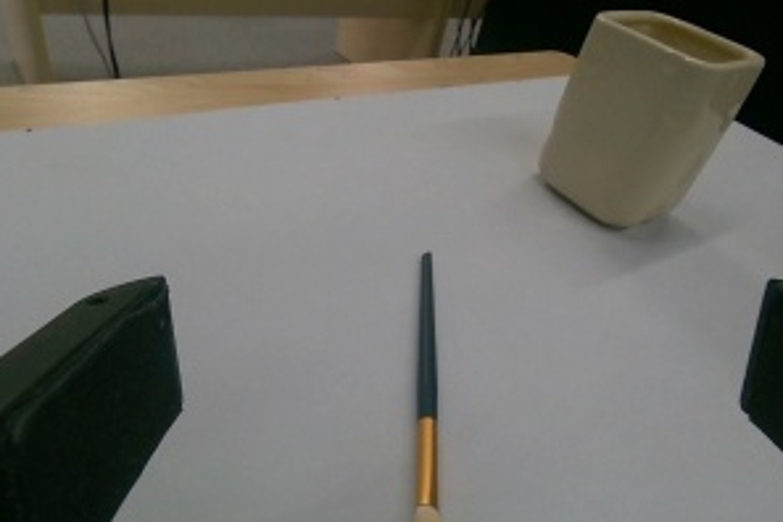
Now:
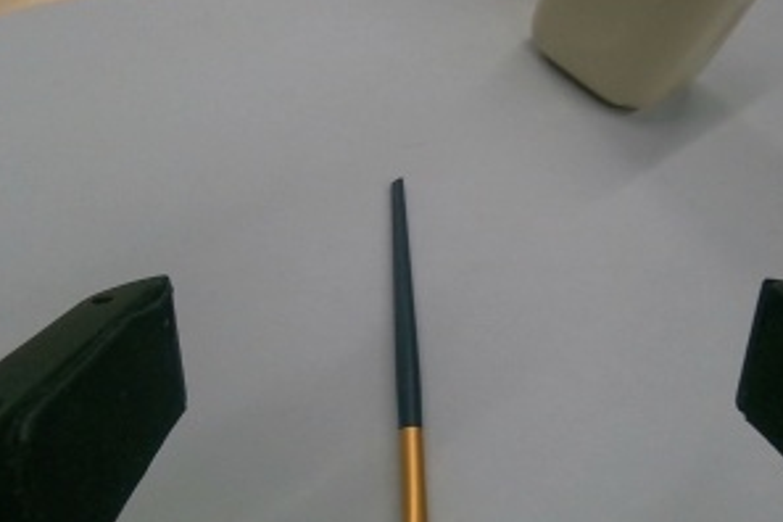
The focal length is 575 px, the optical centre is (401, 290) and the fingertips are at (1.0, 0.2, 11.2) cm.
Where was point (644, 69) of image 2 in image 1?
[628, 193]
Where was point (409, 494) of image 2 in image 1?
[424, 466]
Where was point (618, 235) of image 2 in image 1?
[608, 314]
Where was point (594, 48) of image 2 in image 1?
[588, 178]
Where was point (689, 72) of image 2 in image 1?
[665, 202]
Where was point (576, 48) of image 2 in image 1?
[573, 176]
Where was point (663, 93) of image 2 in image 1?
[644, 214]
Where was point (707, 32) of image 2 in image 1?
[674, 168]
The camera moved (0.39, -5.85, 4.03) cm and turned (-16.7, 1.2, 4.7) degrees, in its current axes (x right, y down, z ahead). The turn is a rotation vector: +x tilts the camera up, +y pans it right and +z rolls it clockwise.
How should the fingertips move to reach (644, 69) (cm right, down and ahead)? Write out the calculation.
Match in image 1: (628, 193)
Lens distortion: small
Without the rotation = (628, 193) rotated by (16.7, -1.2, -4.7) degrees = (620, -13)
Parallax in y = -13 − 69 = -82 px
Pixels from centre = -13 − 290 = -303 px
Depth = (focal length × move down − pixels from centre × move ahead) / parallax = (575 × (-5.85) − (-303) × 4.03) / (-82) = (-3363.75 − (-1221.09)) / (-82) = -2142.66 / (-82) = 26.1 cm
Right of the camera ≈ 11.2 cm
Down from the camera ≈ -10.1 cm
From the fingertips = (right, down, depth) − fingertips = (11.2, -10.1, 26.1) − (1.0, 0.2, 11.2) = (10.2, -10.3, 14.9) cm
Between the fingers? no
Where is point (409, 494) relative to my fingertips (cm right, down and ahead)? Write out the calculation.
Match in image 1: (424, 466)
Lens distortion: small
Without the rotation = (424, 466) rotated by (16.7, -1.2, -4.7) degrees = (418, 291)
Parallax in y = 291 − 494 = -203 px
Pixels from centre = 291 − 290 = 1 px
Depth = (focal length × move down − pixels from centre × move ahead) / parallax = (575 × (-5.85) − 1 × 4.03) / (-203) = (-3363.75 − 4.03) / (-203) = -3367.78 / (-203) = 16.6 cm
Right of the camera = (x − centre x) × depth / focal length = (409 − 401) × 16.6 / 575 = 0.2 cm
Down from the camera = (y − centre y) × depth / focal length = (494 − 290) × 16.6 / 575 = 5.9 cm
From the fingertips = (right, down, depth) − fingertips = (0.2, 5.9, 16.6) − (1.0, 0.2, 11.2) = (-0.8, 5.7, 5.4) cm
Between the fingers? no
